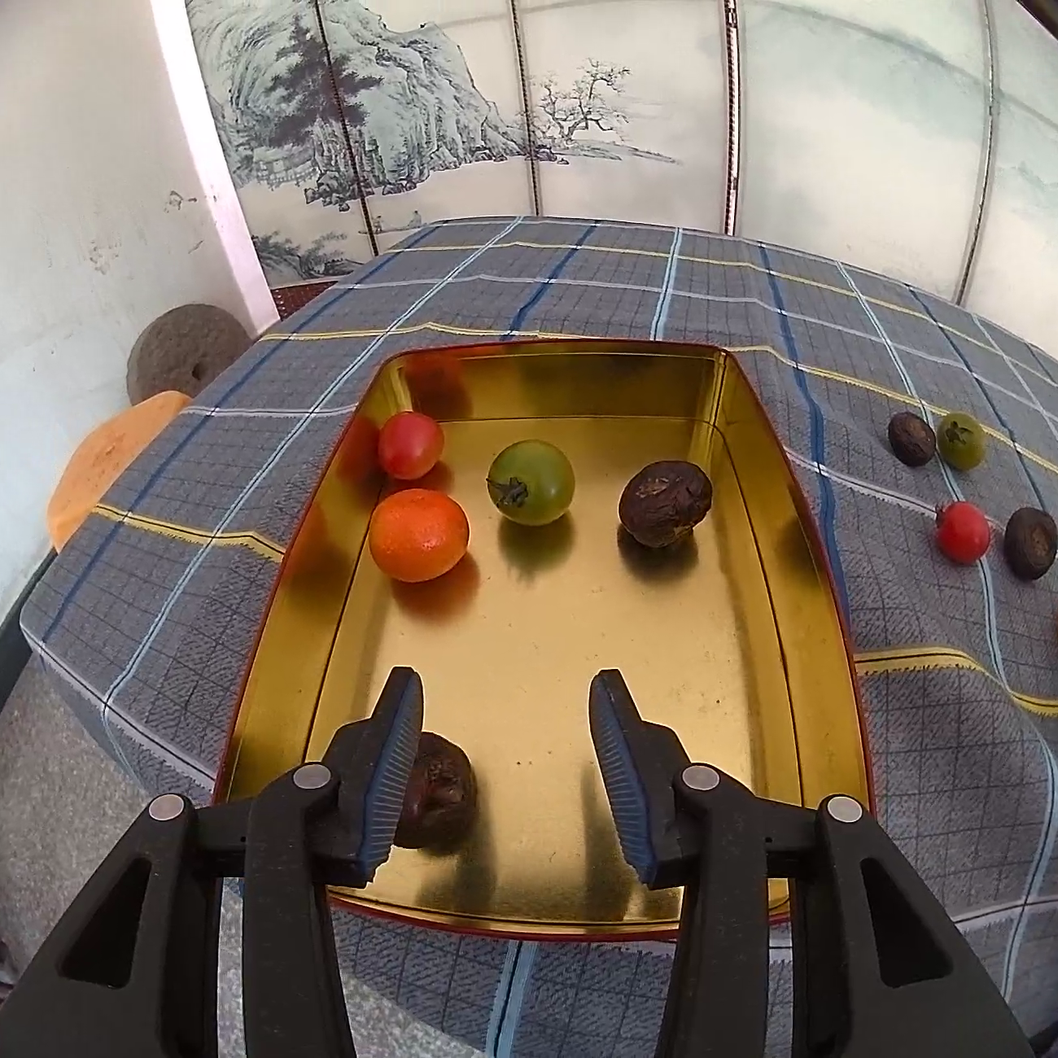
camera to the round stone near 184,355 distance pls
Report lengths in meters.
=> 1.209
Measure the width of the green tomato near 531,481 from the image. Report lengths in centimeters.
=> 3.6
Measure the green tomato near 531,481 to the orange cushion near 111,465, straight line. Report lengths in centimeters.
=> 77.3
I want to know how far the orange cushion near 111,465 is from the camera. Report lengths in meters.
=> 0.615
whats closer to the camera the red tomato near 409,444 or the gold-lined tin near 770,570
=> gold-lined tin
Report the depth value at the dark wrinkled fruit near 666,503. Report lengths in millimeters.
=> 188
